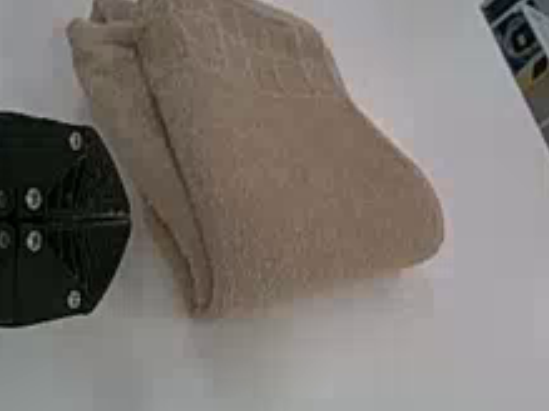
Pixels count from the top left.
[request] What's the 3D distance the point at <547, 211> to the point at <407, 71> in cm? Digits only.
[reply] 19
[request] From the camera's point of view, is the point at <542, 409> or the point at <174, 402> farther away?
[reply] point at <542, 409>
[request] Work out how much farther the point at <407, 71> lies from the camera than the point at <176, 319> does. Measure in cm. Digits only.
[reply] 25
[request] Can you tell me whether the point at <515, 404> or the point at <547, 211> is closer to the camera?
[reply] point at <515, 404>
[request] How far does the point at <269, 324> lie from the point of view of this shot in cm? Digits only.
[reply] 30
